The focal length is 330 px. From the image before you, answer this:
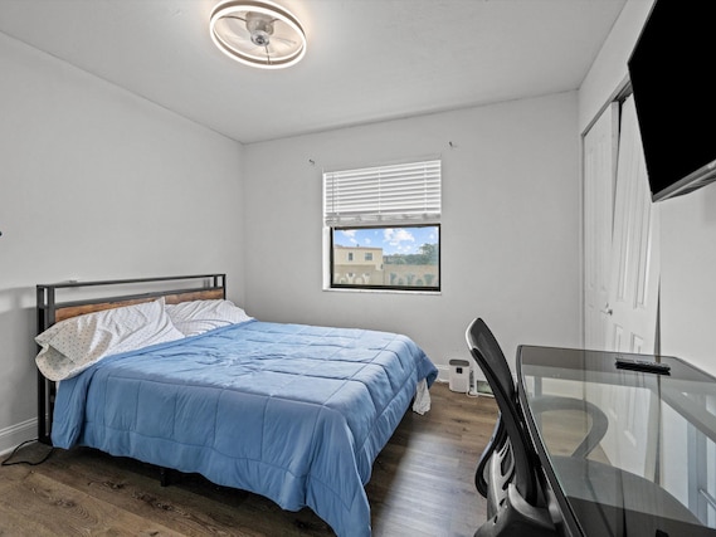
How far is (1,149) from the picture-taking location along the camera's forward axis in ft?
7.20

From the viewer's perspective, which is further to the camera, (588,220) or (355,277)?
(355,277)

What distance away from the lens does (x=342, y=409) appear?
1544 mm

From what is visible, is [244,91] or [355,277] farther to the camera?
[355,277]

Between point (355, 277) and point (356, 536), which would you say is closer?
point (356, 536)

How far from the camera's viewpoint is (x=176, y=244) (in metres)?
3.39

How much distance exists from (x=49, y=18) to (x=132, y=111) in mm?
940

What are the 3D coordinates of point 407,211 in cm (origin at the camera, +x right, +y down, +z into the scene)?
(52, -60, 355)

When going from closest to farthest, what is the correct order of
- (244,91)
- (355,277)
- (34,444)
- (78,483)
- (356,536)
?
(356,536) < (78,483) < (34,444) < (244,91) < (355,277)

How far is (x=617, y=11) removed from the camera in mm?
1988

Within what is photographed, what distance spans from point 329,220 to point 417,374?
2.06m

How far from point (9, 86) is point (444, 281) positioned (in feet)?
12.0

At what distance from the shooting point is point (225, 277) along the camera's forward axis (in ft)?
12.8

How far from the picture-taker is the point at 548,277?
304cm

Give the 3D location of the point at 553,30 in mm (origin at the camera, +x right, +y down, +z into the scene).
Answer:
(1279, -1557, 2175)

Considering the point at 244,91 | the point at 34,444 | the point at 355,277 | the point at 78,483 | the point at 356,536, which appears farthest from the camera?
the point at 355,277

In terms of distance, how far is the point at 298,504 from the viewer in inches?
57.9

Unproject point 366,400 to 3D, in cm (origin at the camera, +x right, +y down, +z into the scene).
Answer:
(5, 69, 173)

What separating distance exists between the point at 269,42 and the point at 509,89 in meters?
2.05

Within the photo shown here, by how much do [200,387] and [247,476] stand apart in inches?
19.8

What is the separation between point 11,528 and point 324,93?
336 cm

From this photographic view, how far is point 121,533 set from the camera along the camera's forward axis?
4.97 ft

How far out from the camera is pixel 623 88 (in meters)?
1.99
